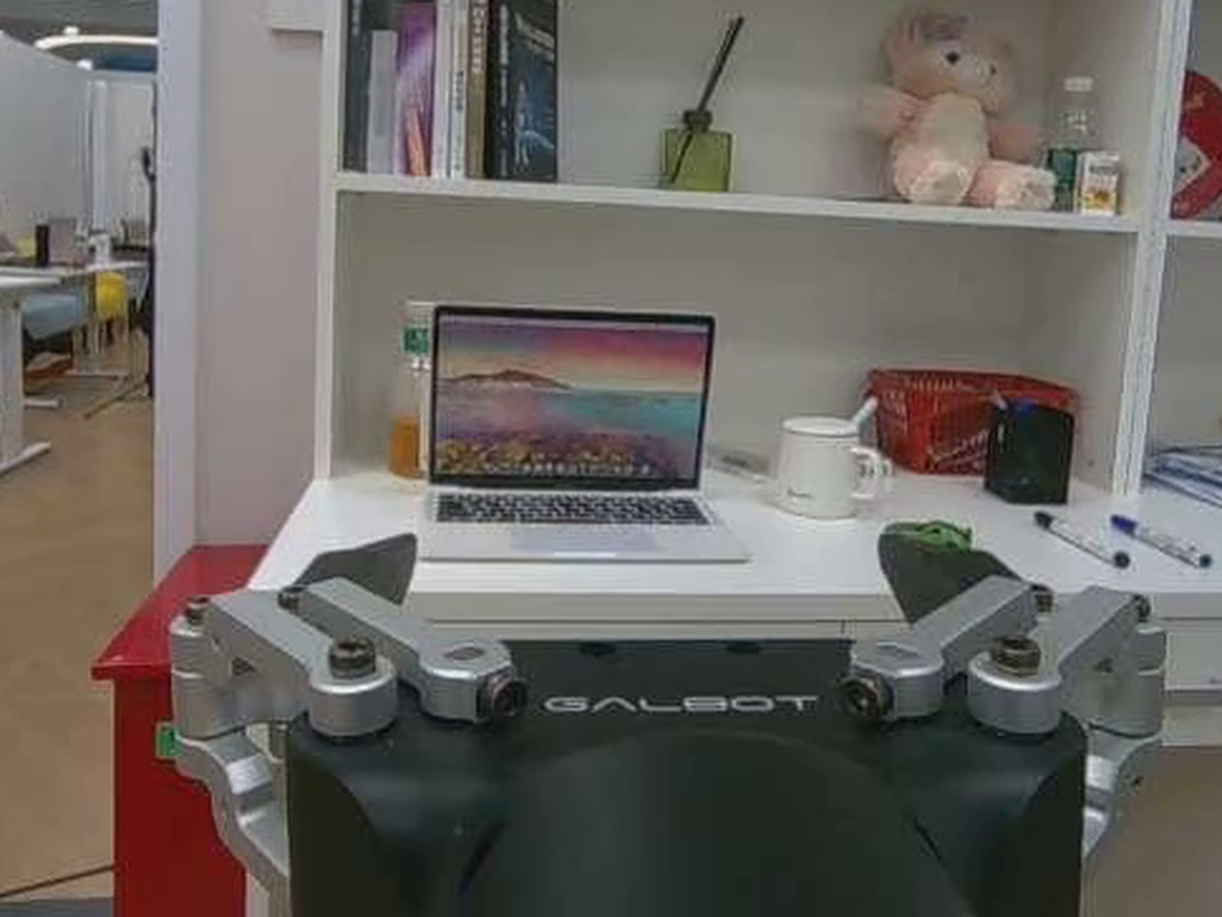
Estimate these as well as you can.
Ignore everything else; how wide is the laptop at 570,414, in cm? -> I'd put it at 29.2 centimeters.
